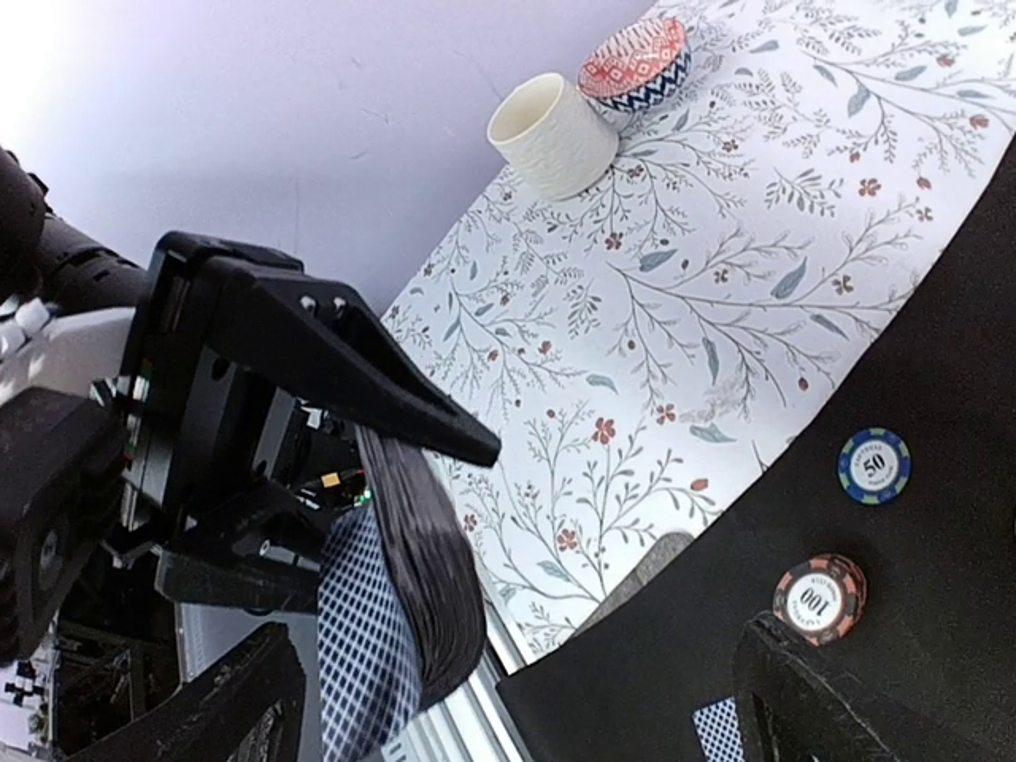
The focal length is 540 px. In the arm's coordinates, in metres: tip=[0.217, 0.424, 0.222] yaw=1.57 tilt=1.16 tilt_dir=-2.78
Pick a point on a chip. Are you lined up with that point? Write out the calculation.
Chip: at (819, 596)
Going straight down, the gripper lands at: (778, 652)
Gap right in the picture ≈ 0.030 m
Gap up in the picture ≈ 0.020 m
Picture right, in the arm's axes = (cos(yaw), sin(yaw)) = (cos(1.57), sin(1.57)) = (0.001, 1.000)
Picture up, in the arm's axes = (-sin(yaw), cos(yaw)) = (-1.000, 0.001)
Move = gap right * picture right + gap up * picture up = 0.030 * (0.001, 1.000) + 0.020 * (-1.000, 0.001) = (-0.020, 0.030) m
Target = tip + move = (0.217, 0.424) + (-0.020, 0.030) = (0.197, 0.454) m
Length of the move = sqrt((-0.020)^2 + 0.030^2) = 0.036 m
Lined up (within 0.02 m)? 0.036 >= 0.02, so no
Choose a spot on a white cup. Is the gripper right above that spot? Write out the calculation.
White cup: at (548, 134)
Going straight down, the gripper lands at: (778, 652)
Gap right in the picture ≈ -0.060 m
Gap up in the picture ≈ 0.401 m
Picture right, in the arm's axes = (cos(yaw), sin(yaw)) = (cos(1.57), sin(1.57)) = (0.001, 1.000)
Picture up, in the arm's axes = (-sin(yaw), cos(yaw)) = (-1.000, 0.001)
Move = gap right * picture right + gap up * picture up = -0.060 * (0.001, 1.000) + 0.401 * (-1.000, 0.001) = (-0.401, -0.060) m
Target = tip + move = (0.217, 0.424) + (-0.401, -0.060) = (-0.184, 0.364) m
Length of the move = sqrt((-0.401)^2 + (-0.060)^2) = 0.405 m
Lined up (within 0.02 m)? 0.405 >= 0.02, so no
